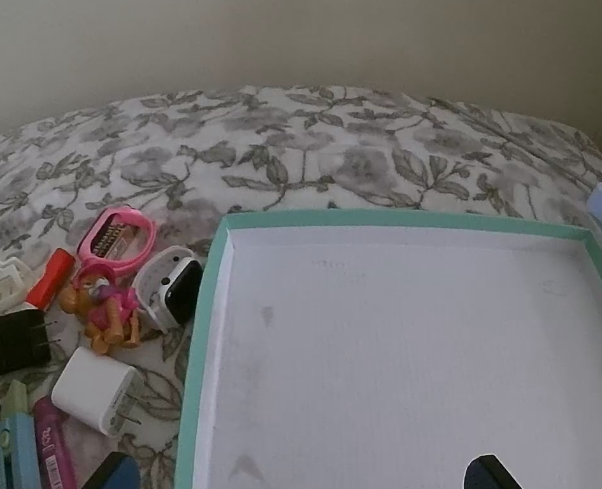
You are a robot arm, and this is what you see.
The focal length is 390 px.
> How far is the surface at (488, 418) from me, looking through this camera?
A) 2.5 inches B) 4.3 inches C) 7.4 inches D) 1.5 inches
C
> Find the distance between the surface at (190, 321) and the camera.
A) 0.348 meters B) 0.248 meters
B
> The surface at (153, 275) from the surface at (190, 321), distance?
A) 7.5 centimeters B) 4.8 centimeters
B
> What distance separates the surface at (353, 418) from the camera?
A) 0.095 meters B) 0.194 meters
B
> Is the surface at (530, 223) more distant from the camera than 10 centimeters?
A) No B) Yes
B
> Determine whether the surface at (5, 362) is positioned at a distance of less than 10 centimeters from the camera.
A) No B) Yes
A
